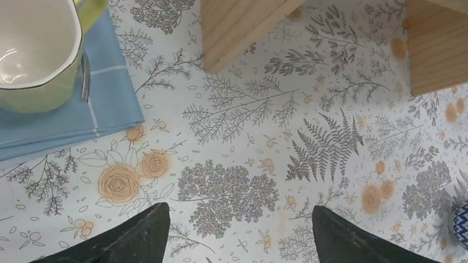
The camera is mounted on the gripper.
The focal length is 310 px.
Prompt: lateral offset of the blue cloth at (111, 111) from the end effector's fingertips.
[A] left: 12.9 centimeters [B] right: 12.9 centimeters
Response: [A]

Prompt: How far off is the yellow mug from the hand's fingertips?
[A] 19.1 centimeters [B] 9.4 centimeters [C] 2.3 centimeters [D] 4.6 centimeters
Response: [A]

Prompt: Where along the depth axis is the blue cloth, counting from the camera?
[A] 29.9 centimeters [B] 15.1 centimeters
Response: [A]

